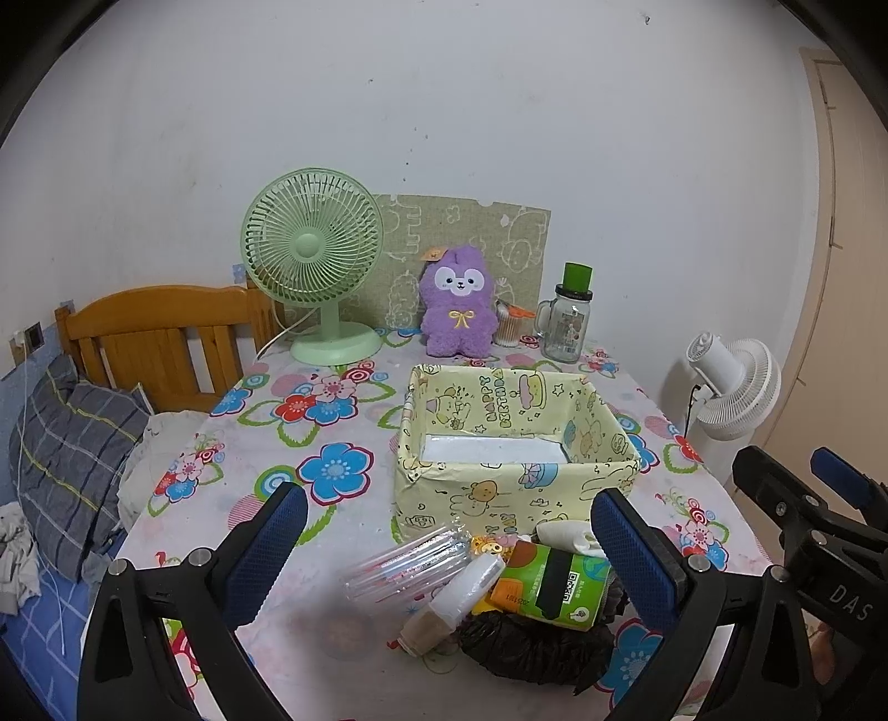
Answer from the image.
If a robot sorting these two by position mixed up its rule and ordered them right-to-left instead of left-to-right, which comes first, the green desk fan or the purple plush? the purple plush
True or false: from the camera, it is false that the purple plush is left of the green desk fan? true
